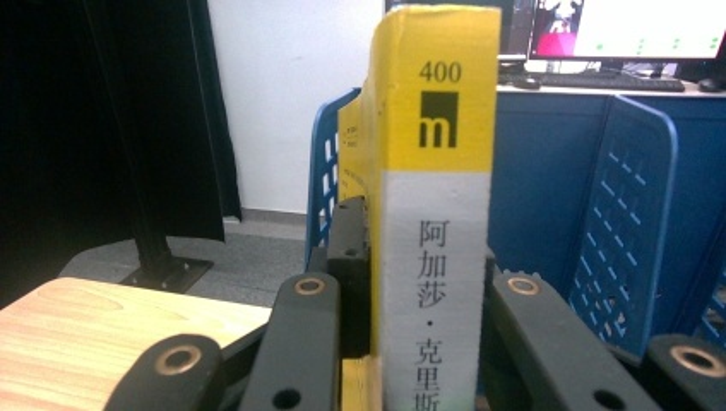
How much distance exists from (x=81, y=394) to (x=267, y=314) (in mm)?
190

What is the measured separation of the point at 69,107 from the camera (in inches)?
50.38

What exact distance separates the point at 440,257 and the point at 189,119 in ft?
4.65

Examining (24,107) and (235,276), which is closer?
(24,107)

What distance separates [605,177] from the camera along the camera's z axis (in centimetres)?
22.8

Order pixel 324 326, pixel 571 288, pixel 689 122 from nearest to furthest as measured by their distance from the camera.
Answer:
pixel 324 326
pixel 689 122
pixel 571 288

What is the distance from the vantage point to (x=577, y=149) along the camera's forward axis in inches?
9.56

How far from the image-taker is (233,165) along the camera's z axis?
1.94 meters

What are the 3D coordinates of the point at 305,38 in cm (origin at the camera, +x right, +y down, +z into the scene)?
(-24.3, -71.5, 159.3)

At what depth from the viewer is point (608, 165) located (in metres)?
0.22

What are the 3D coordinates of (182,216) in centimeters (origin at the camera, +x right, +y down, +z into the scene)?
(-71.5, 4.6, 147.5)

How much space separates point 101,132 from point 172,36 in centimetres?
44.2

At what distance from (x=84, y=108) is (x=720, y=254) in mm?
1652

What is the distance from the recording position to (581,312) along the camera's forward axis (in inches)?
9.60

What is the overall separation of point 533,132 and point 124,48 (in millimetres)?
1437

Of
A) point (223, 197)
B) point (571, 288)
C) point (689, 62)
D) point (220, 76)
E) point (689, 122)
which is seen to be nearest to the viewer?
point (689, 122)

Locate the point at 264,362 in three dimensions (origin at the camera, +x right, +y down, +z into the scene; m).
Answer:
(-0.014, 0.022, 0.053)

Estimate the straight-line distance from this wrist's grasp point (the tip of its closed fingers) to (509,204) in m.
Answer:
0.18

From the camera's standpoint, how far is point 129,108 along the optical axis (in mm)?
1311

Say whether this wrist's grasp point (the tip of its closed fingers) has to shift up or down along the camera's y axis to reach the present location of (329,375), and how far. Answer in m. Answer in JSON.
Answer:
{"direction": "down", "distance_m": 0.017}

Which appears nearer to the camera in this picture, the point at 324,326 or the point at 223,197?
the point at 324,326

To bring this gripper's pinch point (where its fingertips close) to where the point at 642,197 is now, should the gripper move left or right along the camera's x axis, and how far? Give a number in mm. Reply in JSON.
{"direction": "right", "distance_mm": 128}

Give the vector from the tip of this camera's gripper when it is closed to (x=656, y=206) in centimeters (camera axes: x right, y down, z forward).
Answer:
(12.5, -0.6, 5.5)

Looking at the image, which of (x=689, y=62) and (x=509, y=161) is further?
(x=689, y=62)

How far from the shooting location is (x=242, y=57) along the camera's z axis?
1.70m

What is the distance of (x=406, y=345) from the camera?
6.3cm

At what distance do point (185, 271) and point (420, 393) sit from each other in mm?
1754
